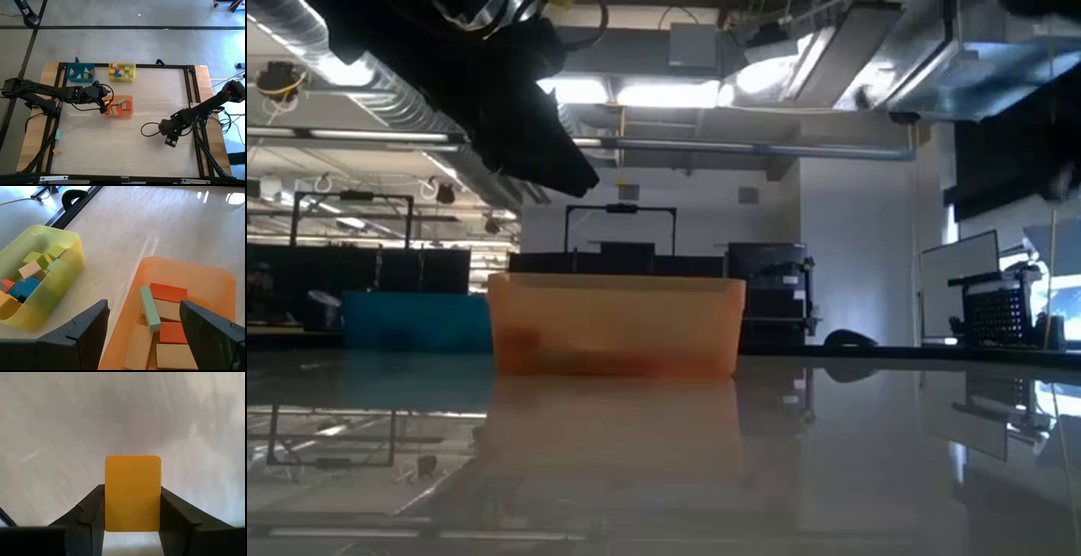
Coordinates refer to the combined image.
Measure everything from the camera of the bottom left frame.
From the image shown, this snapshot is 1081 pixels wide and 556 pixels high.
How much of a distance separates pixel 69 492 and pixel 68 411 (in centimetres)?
9.7

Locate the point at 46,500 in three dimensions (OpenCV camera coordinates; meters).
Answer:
(-0.101, 0.048, 0.215)

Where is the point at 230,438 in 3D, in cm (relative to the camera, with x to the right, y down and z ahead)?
(8.0, -1.9, 12.6)

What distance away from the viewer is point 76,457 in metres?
0.167

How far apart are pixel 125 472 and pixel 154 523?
0.098 feet

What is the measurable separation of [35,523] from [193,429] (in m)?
0.253

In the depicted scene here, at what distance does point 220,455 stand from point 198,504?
0.054 metres

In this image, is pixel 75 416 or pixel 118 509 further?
pixel 75 416

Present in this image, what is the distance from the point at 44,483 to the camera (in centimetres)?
19.9

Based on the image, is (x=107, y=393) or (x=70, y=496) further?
(x=70, y=496)

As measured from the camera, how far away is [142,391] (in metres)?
0.123

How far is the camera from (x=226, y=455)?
0.440 feet

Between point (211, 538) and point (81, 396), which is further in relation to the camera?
point (81, 396)

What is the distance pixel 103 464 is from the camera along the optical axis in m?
0.164

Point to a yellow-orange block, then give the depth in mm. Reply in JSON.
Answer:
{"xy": [133, 492], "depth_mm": 85}

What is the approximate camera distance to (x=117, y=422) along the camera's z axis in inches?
5.48

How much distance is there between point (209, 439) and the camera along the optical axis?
0.130 meters

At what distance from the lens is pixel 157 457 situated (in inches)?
3.34
